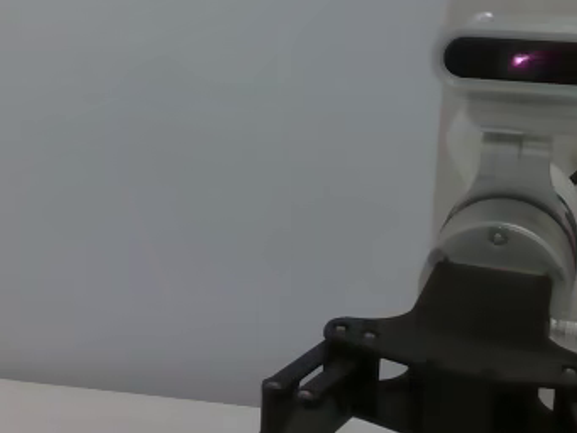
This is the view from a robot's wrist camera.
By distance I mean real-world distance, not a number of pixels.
Pixel (x=305, y=166) and pixel (x=210, y=76) are 10.1 centimeters apart.
Relative to the camera, pixel (x=291, y=158) sits at a depth of 79.8 centimeters.
The distance between the lens and pixel (x=21, y=7) is 76.9 centimeters.
